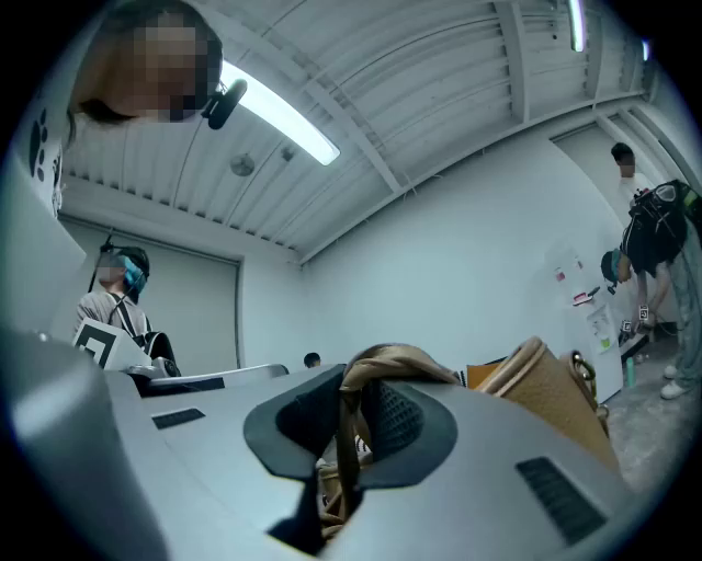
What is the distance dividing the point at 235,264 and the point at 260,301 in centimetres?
70.4

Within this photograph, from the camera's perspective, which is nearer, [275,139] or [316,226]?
[275,139]

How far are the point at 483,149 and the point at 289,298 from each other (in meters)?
3.439

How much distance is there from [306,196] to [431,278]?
70.96 inches

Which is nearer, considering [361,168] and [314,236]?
[361,168]

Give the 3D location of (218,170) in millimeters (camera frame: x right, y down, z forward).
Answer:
(-1420, -1166, 1269)

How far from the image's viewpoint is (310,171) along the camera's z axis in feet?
5.392

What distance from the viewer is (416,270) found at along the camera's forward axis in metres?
1.827

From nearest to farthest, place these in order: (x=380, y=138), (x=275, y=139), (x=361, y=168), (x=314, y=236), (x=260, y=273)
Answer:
(x=275, y=139) < (x=380, y=138) < (x=361, y=168) < (x=260, y=273) < (x=314, y=236)

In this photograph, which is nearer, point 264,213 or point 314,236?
point 264,213

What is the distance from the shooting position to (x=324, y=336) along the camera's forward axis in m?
2.429

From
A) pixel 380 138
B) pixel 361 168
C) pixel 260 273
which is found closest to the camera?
pixel 380 138

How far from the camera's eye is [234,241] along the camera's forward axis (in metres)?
2.007

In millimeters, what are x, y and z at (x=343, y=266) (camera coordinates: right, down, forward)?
(-150, -213, 2477)

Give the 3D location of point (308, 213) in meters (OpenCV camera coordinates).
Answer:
(-0.632, -0.954, 2.197)

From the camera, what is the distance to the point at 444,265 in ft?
5.399

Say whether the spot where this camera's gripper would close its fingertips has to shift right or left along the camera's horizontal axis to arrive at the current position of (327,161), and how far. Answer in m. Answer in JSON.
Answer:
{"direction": "left", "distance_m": 0.226}

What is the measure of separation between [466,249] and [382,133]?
4.950 feet

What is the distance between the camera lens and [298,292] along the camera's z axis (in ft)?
8.685

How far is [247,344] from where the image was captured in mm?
1751

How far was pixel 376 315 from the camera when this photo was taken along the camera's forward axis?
201.5cm

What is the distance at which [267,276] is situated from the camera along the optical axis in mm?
2277

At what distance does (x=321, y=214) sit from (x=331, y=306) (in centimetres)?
135.7

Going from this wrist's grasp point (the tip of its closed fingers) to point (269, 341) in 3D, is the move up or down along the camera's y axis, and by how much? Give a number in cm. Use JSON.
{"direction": "down", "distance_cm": 73.9}

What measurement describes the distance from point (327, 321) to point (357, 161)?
7.130 feet

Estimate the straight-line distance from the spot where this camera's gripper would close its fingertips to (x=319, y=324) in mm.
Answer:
2561

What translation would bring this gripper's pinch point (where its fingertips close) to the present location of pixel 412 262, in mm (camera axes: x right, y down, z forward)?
(693, -269, 1761)
